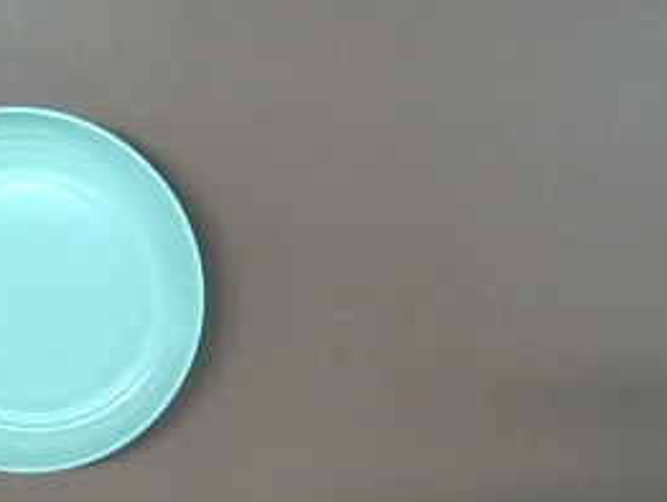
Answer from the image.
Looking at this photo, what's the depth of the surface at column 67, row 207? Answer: 0.528 m
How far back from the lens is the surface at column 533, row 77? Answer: 0.548 m
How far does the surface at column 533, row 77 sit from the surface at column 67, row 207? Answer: 0.261 m
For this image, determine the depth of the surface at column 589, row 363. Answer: 0.563 m
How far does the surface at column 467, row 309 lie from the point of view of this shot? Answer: 0.555 m
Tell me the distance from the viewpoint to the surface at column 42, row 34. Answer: 0.527 m
